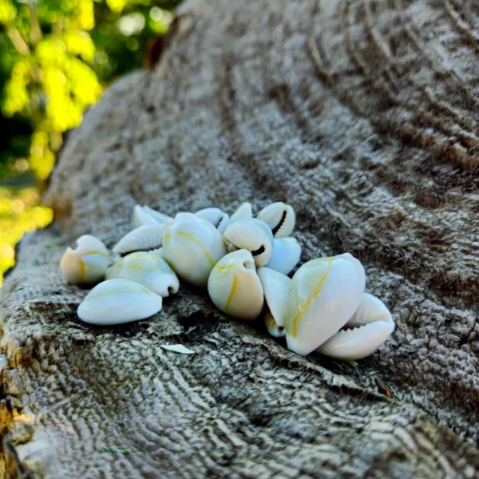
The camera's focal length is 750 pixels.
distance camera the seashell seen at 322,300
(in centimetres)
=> 14.2
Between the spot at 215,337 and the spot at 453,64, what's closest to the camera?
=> spot at 215,337
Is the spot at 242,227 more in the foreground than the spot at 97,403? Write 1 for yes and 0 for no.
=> 0
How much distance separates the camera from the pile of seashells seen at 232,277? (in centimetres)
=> 15.0
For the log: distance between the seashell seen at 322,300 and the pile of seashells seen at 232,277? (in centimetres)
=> 1.9
